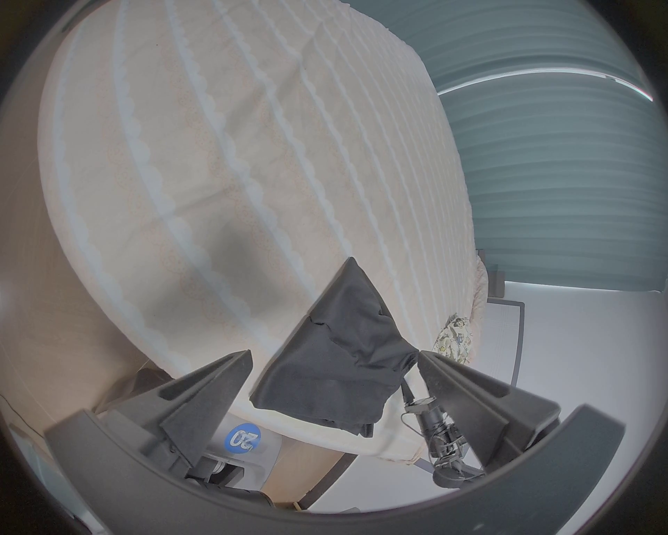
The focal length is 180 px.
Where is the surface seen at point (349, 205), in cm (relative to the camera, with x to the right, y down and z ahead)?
(2.3, -8.8, 24.9)

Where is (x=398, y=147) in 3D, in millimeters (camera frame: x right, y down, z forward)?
(144, -267, 343)

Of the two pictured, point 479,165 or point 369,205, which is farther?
point 479,165

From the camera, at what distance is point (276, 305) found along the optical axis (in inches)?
7.18

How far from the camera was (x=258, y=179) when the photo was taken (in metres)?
0.16

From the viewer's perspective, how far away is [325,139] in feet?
0.70

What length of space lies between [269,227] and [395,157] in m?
0.32

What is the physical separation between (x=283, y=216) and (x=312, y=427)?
0.30 metres

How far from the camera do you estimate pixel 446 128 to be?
721 millimetres

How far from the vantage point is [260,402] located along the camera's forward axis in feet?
0.50

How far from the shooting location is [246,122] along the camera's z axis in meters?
0.14

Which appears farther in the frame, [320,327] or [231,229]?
[320,327]

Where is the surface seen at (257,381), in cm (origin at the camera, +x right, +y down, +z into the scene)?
(-8.3, 12.3, 16.8)

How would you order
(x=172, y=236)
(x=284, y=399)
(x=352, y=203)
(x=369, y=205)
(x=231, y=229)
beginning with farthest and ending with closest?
(x=369, y=205), (x=352, y=203), (x=284, y=399), (x=231, y=229), (x=172, y=236)

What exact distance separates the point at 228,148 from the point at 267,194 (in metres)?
0.06

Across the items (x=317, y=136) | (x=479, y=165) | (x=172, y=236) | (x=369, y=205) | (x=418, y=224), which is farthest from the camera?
(x=479, y=165)

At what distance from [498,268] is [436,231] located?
1.67 m

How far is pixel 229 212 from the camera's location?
0.482ft

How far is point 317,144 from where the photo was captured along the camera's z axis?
8.10 inches

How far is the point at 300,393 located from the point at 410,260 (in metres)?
0.33

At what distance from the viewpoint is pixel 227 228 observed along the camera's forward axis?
14.7 cm

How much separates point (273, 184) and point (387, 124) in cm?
31.5

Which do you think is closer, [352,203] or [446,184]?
[352,203]
